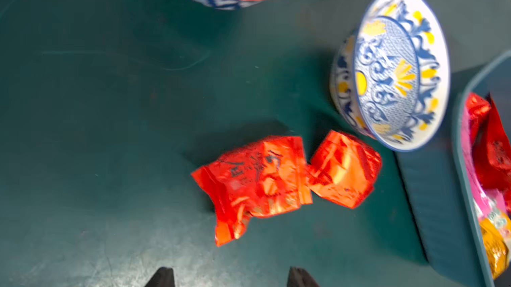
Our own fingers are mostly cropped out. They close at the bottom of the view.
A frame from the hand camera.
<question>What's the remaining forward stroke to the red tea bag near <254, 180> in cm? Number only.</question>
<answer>7</answer>
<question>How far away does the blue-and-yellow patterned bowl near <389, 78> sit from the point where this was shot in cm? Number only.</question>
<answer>23</answer>
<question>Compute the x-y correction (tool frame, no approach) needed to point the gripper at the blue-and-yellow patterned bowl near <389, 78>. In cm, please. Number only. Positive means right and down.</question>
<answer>[16, -5]</answer>
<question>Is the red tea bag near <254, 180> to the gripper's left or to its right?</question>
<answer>right</answer>
